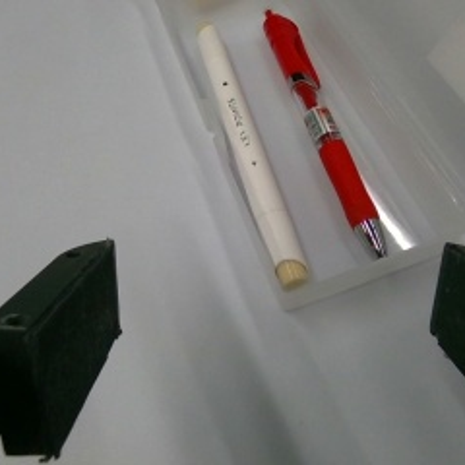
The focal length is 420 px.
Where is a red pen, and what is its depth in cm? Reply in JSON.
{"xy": [278, 26], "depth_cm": 20.7}
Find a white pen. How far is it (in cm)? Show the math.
Location: (264, 198)
Opposite edges: (235, 160), (264, 149)
Size in the image = √((264 − 235)² + (160 − 149)²) = 31 px
Real size ≈ 1.3 cm
Distance = focal length × real size / size in the image = 420 × 1.3 / 31 = 17.6 cm
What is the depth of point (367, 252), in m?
0.161
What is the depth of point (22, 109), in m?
0.216
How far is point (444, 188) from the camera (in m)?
0.170
